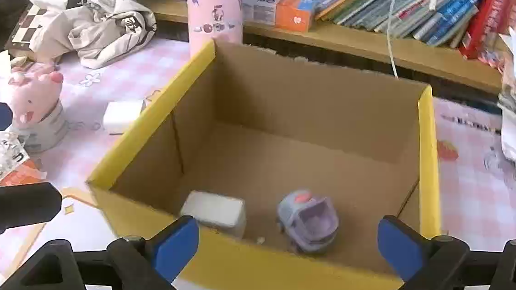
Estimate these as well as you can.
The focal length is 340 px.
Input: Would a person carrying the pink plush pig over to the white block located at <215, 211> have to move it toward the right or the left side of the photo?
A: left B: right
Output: B
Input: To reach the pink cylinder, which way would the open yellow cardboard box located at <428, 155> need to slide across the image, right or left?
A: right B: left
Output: B
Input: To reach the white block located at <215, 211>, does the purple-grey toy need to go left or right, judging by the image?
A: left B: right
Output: A
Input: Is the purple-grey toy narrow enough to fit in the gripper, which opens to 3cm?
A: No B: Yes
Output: A
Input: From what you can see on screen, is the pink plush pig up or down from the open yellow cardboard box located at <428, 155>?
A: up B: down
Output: A
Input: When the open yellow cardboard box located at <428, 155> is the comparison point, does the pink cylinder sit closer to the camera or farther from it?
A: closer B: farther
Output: B
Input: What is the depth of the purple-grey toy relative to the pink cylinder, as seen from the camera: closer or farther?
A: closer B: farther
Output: A
